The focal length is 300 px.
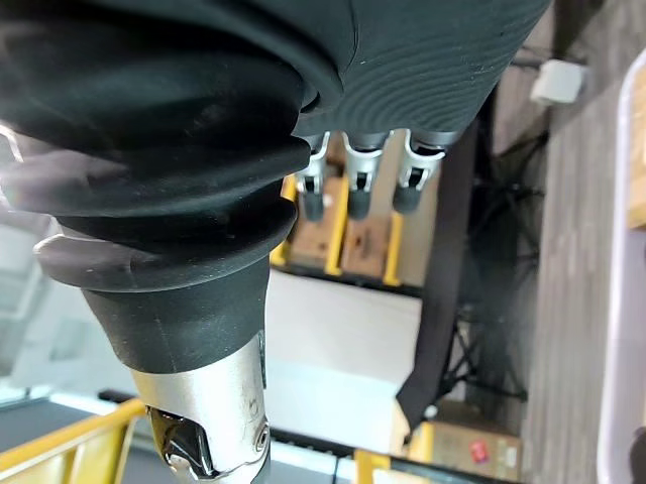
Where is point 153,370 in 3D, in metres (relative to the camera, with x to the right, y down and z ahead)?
(-0.040, 0.028, 0.075)

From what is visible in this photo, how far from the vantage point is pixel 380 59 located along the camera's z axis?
6.3 centimetres

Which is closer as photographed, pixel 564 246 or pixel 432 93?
pixel 432 93

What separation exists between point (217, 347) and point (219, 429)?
27mm

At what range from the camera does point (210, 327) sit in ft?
0.236

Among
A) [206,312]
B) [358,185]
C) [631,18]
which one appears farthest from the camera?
[631,18]

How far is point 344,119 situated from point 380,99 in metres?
0.012

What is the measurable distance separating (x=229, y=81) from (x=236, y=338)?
0.188 ft

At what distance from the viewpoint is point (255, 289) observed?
75mm

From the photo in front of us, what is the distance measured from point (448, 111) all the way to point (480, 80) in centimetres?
1.1

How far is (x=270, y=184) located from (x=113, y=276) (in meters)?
0.035

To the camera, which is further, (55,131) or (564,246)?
(564,246)

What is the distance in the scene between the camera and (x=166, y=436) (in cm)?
8.3

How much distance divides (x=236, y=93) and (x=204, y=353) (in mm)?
58

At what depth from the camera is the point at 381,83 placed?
0.228ft

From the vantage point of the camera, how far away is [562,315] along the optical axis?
1.007 metres

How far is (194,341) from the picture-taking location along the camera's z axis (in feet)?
0.237

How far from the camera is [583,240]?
3.190 ft

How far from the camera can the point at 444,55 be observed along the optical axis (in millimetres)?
62

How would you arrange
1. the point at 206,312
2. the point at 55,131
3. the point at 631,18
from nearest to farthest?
the point at 55,131 → the point at 206,312 → the point at 631,18

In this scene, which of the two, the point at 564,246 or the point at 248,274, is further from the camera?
the point at 564,246

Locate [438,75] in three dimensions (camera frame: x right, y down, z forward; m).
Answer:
(0.027, -0.040, 0.068)

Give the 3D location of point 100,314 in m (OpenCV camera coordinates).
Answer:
(-0.048, 0.013, 0.067)
